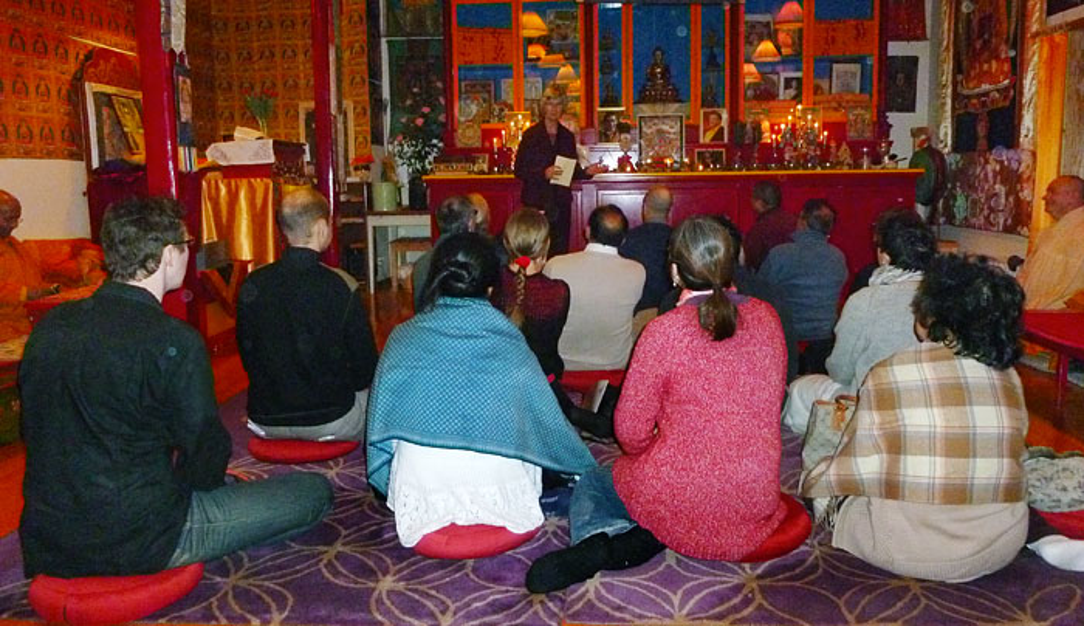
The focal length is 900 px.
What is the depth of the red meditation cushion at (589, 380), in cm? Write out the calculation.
Endpoints: (561, 381), (622, 379)
Real span ≈ 30.1 cm
Apparent span = √((622 − 561)² + (381 − 379)²) = 61 px
Distance = focal length × real span ÷ apparent span = 900 × 30.1 ÷ 61 = 444.1 cm
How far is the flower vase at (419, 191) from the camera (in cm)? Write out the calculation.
Endpoints: (417, 176), (418, 210)
Real span ≈ 40.0 cm
Apparent span = √((418 − 417)² + (210 − 176)²) = 34 px
Distance = focal length × real span ÷ apparent span = 900 × 40.0 ÷ 34 = 1058.8 cm
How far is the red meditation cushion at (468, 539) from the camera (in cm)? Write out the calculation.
Endpoints: (418, 541), (529, 541)
Real span ≈ 34.0 cm
Apparent span = 529 − 418 = 111 px
Distance = focal length × real span ÷ apparent span = 900 × 34.0 ÷ 111 = 275.7 cm
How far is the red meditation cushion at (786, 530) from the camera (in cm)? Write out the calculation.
Endpoints: (791, 495), (751, 563)
Real span ≈ 24.2 cm
Apparent span = √((791 − 751)² + (563 − 495)²) = 79 px
Distance = focal length × real span ÷ apparent span = 900 × 24.2 ÷ 79 = 275.7 cm
